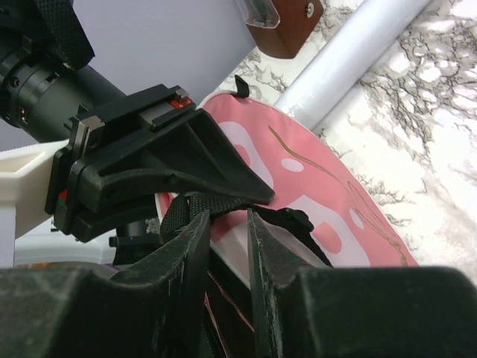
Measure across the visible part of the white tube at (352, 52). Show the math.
True size ≈ 6.4 cm
Endpoints: (334, 36), (369, 67)
Size in pixels = sqrt((369 - 334)^2 + (67 - 36)^2) = 47 px
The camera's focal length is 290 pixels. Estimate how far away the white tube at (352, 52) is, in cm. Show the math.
Distance = focal length * true size / size in pixels = 290 * 6.4 / 47 = 39.5 cm
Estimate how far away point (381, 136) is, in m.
0.37
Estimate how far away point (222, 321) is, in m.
0.14
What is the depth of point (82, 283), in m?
0.04
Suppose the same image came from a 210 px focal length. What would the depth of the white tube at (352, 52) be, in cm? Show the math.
Distance = focal length * true size / size in pixels = 210 * 6.4 / 47 = 28.6 cm
